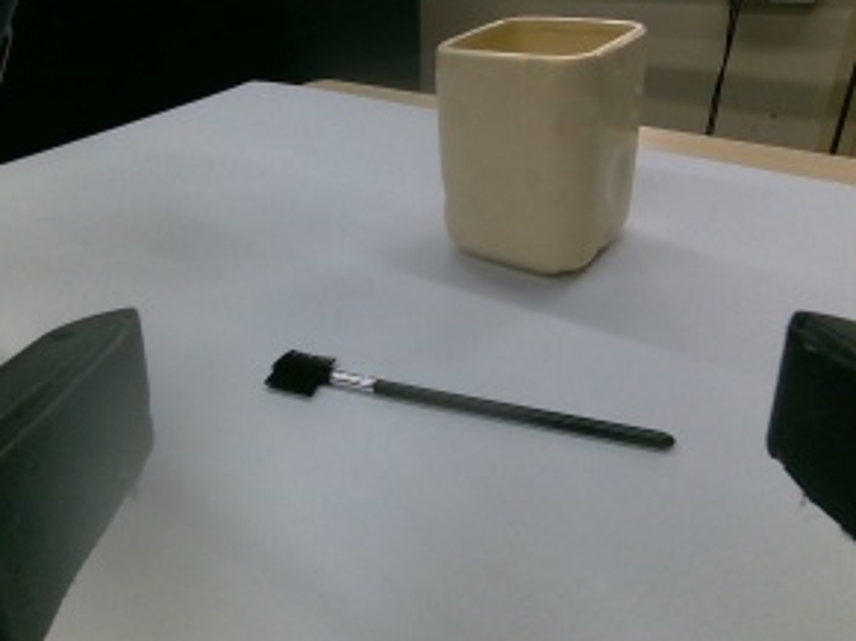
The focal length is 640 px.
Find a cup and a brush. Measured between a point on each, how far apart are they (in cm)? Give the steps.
Cup: pixel (539, 74), depth ≈ 26.8 cm
Brush: pixel (301, 371), depth ≈ 27.6 cm
Difference in the image plane ≈ 16.2 cm
Depth difference = 27.6 - 26.8 = 0.8 cm
Total distance = sqrt(difference in the image plane^2 + depth difference^2) = sqrt(16.2^2 + 0.8^2) = 16.2 cm
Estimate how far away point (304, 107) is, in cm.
62.2
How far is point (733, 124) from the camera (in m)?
1.40
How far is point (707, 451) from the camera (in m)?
0.22
